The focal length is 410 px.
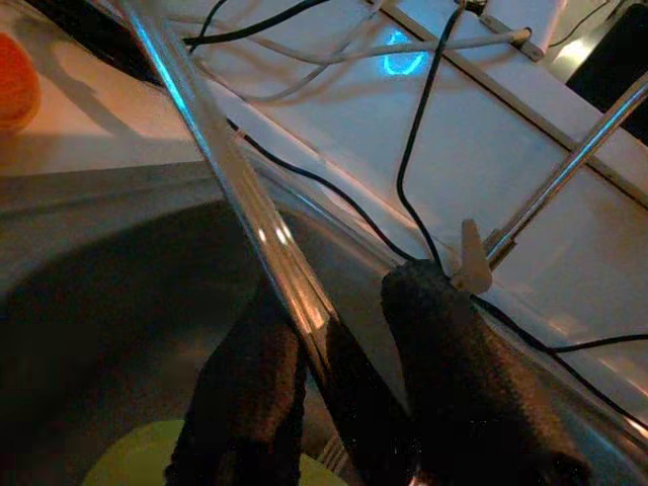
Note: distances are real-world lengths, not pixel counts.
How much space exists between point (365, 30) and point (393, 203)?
0.19 meters

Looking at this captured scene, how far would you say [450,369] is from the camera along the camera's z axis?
0.209ft

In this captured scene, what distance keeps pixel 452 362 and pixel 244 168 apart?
0.179 ft

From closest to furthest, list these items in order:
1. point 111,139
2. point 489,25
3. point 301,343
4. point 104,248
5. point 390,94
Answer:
point 301,343, point 104,248, point 111,139, point 489,25, point 390,94

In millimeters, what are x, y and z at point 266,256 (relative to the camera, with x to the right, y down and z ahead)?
(-11, 4, 78)

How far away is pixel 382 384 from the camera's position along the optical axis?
76 mm

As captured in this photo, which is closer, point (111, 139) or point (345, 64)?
point (111, 139)

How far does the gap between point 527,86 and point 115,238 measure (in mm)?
398

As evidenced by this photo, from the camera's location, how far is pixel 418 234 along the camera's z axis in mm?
464

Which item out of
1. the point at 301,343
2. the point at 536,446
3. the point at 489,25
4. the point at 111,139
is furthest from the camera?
the point at 489,25

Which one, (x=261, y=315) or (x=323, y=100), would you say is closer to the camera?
(x=261, y=315)

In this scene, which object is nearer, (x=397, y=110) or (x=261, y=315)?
(x=261, y=315)

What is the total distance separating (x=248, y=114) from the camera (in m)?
0.47

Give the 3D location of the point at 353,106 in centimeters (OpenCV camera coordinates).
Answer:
(3.4, -14.7, 45.4)

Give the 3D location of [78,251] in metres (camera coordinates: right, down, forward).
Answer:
(-0.101, 0.006, 0.165)

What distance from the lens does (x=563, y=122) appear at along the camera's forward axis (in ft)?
1.32

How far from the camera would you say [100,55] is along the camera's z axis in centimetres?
39.9

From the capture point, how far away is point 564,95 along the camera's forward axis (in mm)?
399

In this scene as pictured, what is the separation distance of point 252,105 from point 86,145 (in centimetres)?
26.6

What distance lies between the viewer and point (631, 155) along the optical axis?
39.5 cm

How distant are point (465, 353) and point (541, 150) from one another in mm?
438

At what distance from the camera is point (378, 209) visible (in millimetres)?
469

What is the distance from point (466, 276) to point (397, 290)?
1.096 ft
